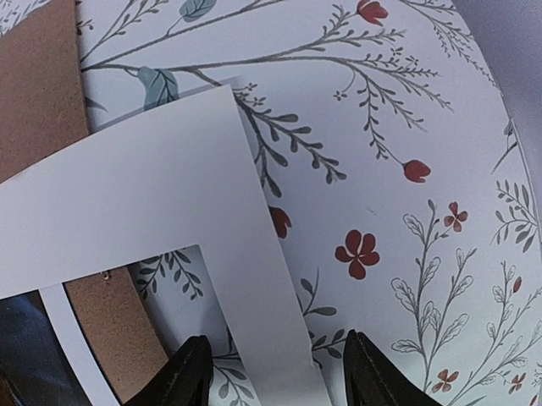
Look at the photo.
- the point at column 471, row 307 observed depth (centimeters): 10.0
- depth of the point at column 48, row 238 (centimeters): 9.1
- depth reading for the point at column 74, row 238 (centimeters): 9.2
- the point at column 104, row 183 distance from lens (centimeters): 9.4
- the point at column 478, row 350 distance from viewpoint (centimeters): 9.9
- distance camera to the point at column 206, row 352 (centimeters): 9.2
